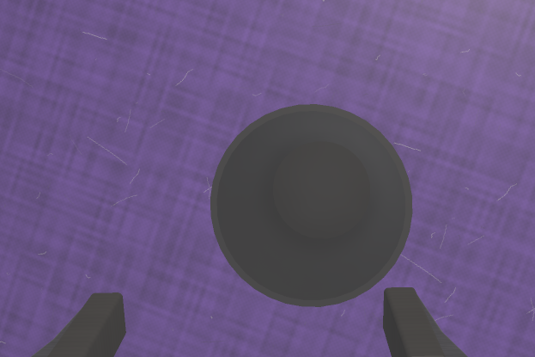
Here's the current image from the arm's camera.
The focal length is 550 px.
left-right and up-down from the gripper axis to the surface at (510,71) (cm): right 13.3 / up 4.1
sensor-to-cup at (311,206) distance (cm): 32.1
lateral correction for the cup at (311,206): right
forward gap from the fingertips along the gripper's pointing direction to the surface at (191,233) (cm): 18.7
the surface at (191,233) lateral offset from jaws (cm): left 5.0
